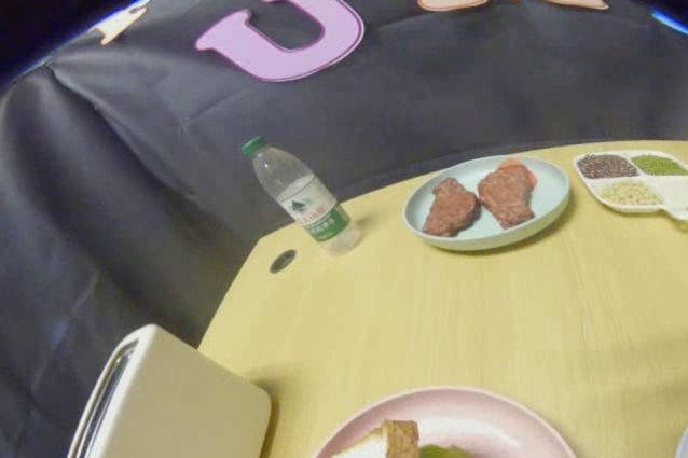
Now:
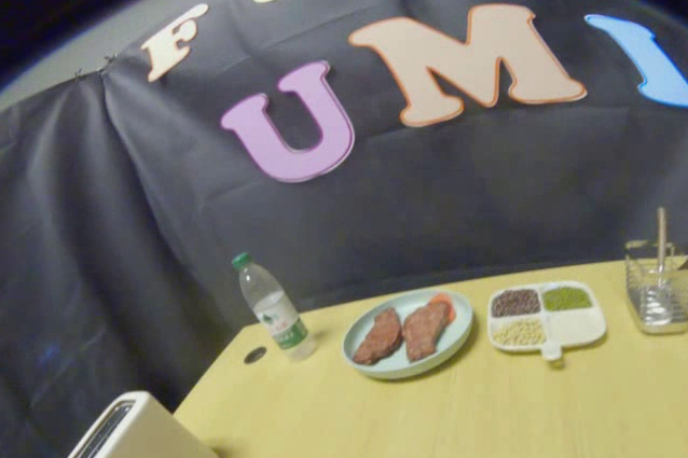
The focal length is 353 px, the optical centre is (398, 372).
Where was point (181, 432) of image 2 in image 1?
[212, 368]
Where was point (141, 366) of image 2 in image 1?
[147, 307]
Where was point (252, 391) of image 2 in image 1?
[292, 302]
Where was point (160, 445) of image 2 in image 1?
[187, 388]
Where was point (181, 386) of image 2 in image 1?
[199, 316]
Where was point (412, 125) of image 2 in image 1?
[433, 10]
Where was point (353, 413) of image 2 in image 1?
[446, 299]
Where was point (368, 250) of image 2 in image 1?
[398, 130]
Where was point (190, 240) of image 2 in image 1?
[179, 163]
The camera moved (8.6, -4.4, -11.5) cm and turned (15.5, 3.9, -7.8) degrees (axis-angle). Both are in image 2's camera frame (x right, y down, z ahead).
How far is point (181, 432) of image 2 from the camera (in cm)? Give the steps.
In image 1: (212, 368)
Lens distortion: too large to triangulate
Depth by eye ~ 38.7 cm
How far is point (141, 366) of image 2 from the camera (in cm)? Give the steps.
In image 1: (147, 307)
Lens distortion: too large to triangulate
Depth by eye ~ 74.2 cm
